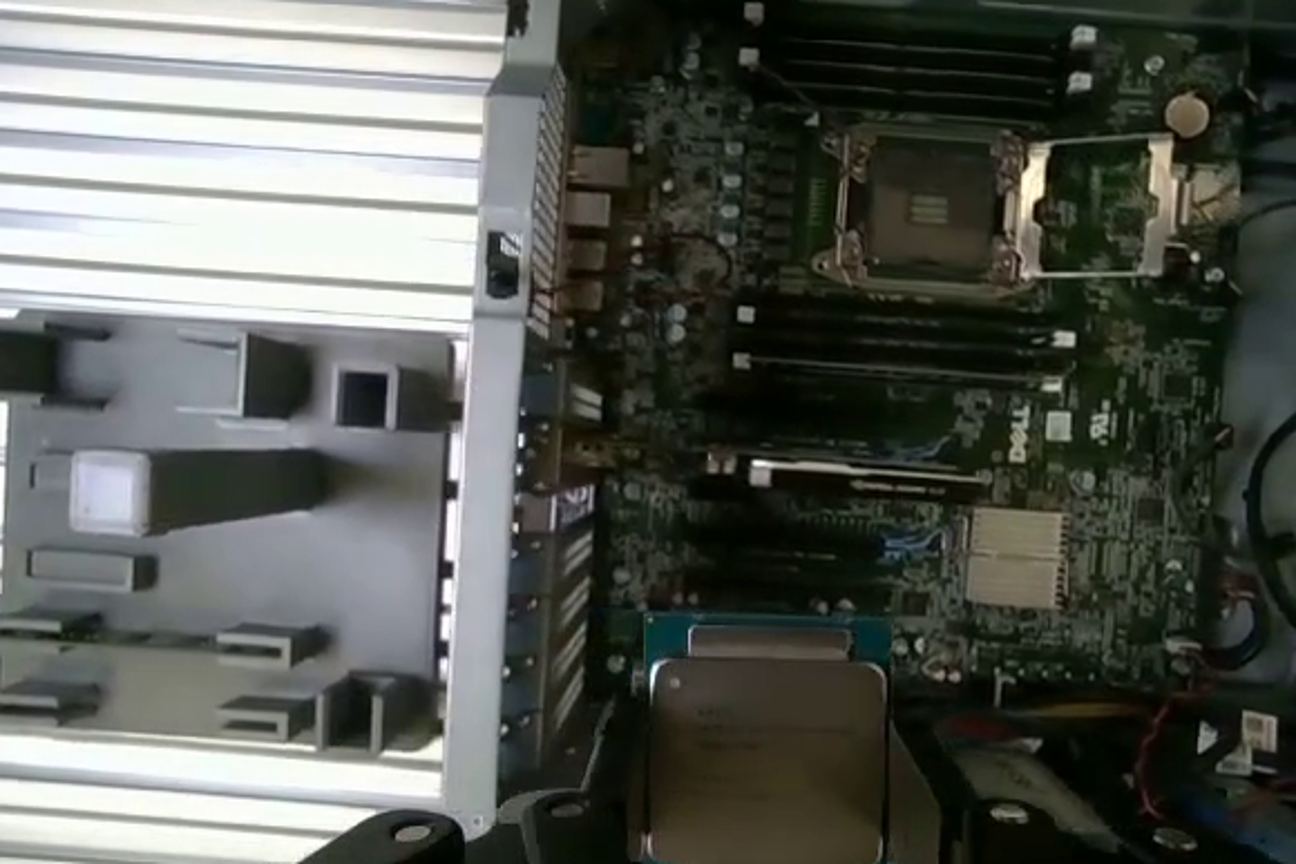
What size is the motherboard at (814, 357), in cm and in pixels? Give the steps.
Real size: about 29.7 cm
Edge pixels: (582, 357), (1221, 357)
Apparent size = 1221 - 582 = 639 px
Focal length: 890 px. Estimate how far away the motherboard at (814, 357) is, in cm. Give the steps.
Distance = focal length * real size / apparent size = 890 * 29.7 / 639 = 41.4 cm
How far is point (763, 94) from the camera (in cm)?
40.4
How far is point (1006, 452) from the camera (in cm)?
41.0
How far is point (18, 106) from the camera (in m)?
0.43
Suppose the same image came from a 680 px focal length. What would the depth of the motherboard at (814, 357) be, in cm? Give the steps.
Distance = focal length * real size / apparent size = 680 * 29.7 / 639 = 31.6 cm
